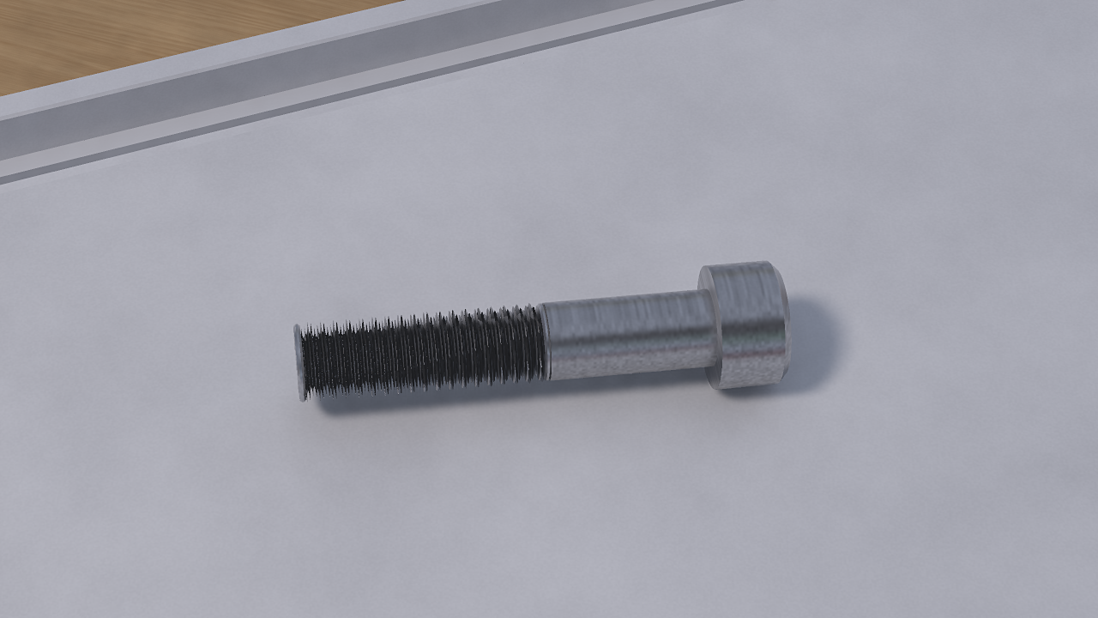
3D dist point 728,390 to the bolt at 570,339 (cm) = 4.7
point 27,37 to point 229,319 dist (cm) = 224.3
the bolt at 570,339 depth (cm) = 56.6
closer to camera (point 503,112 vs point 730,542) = point 730,542
